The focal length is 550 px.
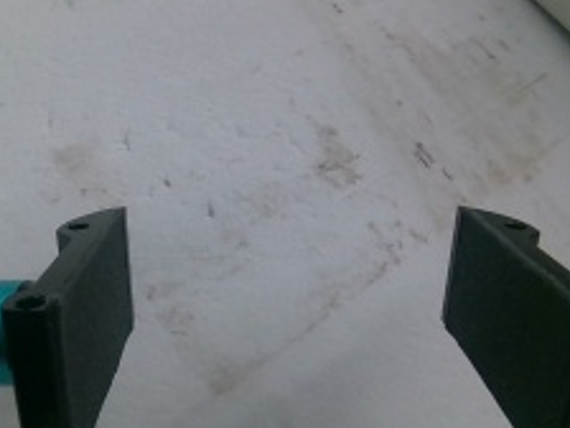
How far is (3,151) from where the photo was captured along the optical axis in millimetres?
138

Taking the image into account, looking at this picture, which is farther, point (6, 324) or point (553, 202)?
point (553, 202)

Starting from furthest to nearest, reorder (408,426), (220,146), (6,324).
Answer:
(220,146)
(408,426)
(6,324)

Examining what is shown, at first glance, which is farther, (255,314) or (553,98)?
(553,98)

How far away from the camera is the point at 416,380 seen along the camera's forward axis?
0.140 meters

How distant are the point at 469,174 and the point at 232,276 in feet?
0.286

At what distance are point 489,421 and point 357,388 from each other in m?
0.036

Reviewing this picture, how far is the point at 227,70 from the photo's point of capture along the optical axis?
0.572 feet

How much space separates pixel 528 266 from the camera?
0.087 m

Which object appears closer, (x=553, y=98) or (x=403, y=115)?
(x=403, y=115)

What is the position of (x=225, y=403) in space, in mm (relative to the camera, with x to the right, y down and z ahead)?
(-14, 43, 123)

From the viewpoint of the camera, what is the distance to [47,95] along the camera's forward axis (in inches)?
5.90

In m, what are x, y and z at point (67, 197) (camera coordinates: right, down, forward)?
(-0.055, -0.004, 0.137)

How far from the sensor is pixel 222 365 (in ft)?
0.418

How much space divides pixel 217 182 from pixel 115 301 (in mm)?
64

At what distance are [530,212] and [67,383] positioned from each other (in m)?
0.154

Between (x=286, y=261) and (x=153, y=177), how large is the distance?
4.2cm

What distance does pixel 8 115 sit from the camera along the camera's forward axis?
0.470 feet

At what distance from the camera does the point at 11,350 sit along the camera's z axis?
0.225ft

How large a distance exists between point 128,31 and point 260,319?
0.099 meters

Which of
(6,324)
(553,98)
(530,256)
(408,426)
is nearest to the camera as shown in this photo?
(6,324)

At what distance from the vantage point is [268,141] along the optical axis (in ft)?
0.541

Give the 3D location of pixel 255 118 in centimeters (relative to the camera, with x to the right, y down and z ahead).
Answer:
(-0.9, -2.9, 16.8)
